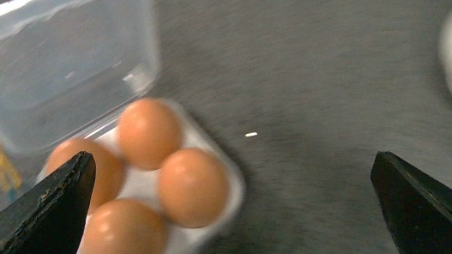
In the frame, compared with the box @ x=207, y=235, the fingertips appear higher.
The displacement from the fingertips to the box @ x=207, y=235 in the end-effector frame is 3 millimetres to the left, 93 millimetres down and 43 millimetres forward.
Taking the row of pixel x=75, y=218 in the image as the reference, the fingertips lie above it.
